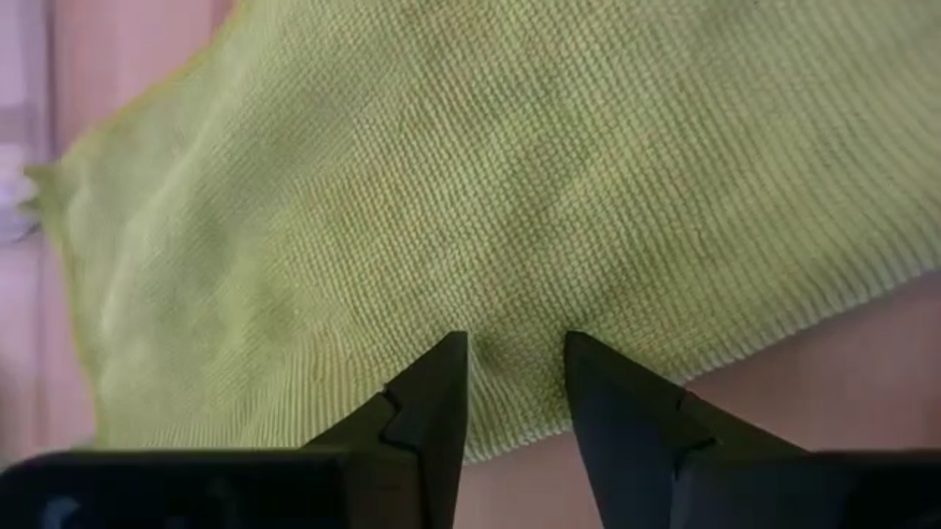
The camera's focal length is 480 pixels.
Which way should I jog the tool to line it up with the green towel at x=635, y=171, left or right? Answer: right
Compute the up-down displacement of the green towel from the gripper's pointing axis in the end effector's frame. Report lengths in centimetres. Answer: up by 4.1 cm
